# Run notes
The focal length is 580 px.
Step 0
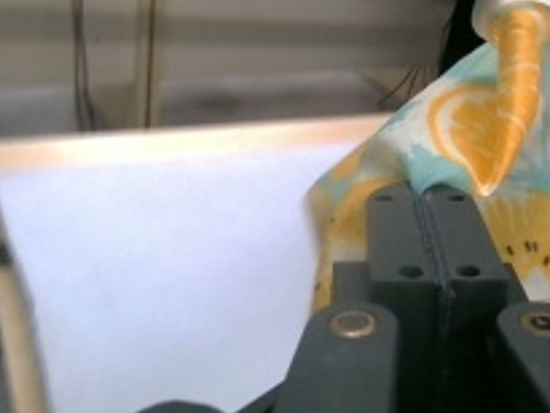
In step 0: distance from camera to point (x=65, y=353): 1 foot
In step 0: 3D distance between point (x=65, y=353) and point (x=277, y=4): 5 feet
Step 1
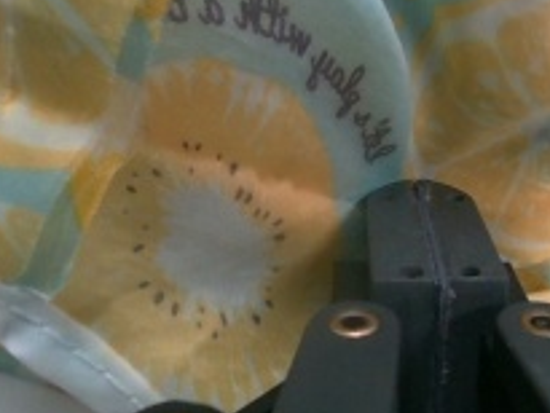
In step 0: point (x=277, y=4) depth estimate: 5 feet
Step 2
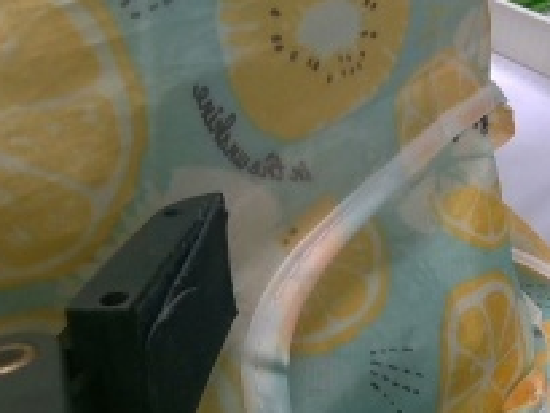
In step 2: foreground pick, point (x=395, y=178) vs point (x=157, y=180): Point (x=157, y=180)
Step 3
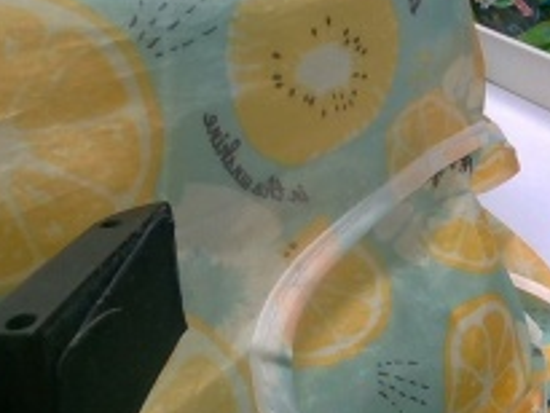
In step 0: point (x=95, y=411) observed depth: 1 foot
